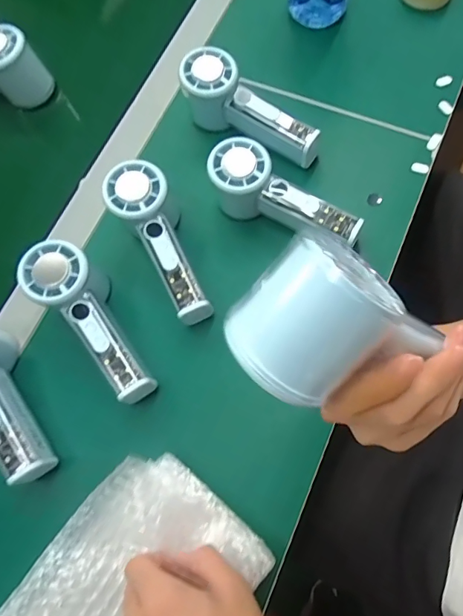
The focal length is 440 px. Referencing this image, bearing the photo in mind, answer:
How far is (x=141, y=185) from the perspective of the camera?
16.87 inches

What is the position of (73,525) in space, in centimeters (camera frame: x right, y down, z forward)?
(-11.2, 16.4, 34.8)

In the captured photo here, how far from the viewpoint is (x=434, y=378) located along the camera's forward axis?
20.3cm

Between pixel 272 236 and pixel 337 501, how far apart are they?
29.6cm

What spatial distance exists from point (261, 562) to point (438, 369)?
21.9cm

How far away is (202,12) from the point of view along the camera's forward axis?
68.5cm

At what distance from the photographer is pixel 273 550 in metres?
0.345

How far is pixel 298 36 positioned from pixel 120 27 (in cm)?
43.8

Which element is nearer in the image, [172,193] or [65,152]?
[172,193]

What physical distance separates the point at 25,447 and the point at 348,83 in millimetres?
555

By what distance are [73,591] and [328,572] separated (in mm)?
255

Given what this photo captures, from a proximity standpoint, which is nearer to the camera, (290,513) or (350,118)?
(290,513)

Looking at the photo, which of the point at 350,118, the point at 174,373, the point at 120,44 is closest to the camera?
the point at 174,373

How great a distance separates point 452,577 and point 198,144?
0.514m

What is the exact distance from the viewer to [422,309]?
0.502 meters

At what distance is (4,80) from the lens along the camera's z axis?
0.535m

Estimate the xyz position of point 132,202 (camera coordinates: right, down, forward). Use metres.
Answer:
(-0.082, -0.092, 0.426)

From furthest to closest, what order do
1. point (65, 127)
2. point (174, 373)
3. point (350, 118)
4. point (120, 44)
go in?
point (120, 44), point (65, 127), point (350, 118), point (174, 373)

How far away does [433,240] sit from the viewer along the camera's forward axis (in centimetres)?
52.8

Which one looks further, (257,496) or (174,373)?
(174,373)

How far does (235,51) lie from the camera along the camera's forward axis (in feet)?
1.895

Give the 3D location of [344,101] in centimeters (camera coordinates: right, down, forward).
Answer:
(15.9, -27.6, 59.4)

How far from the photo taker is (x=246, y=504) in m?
0.377
